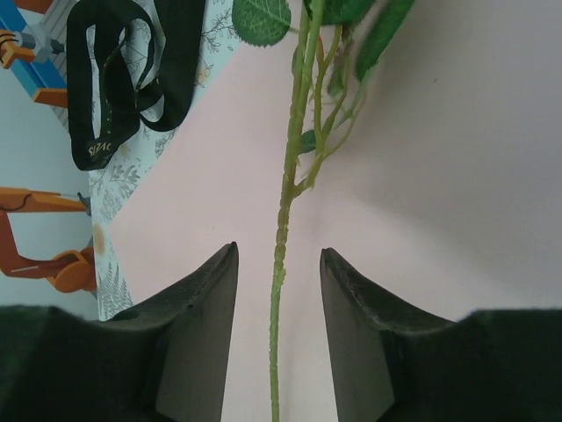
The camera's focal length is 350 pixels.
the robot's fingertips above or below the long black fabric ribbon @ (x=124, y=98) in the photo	Below
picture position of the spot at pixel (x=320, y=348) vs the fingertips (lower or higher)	Lower
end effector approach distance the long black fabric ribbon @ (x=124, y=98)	20 centimeters
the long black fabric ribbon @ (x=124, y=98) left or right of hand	Left
